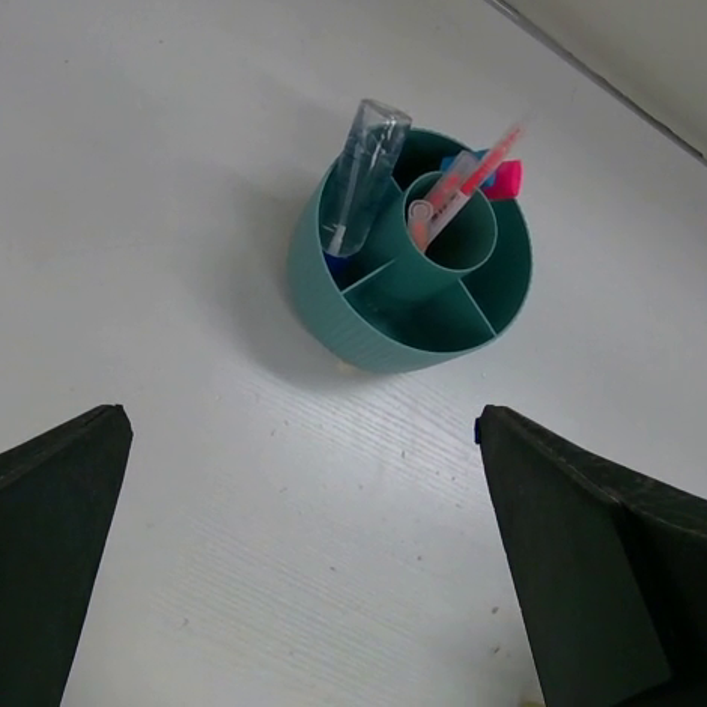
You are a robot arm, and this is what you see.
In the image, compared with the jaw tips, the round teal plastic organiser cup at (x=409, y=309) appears higher.
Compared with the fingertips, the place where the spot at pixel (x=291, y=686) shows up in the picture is lower.
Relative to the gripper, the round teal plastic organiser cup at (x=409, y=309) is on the right.
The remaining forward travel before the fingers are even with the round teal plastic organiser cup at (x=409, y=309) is 0.20 metres.
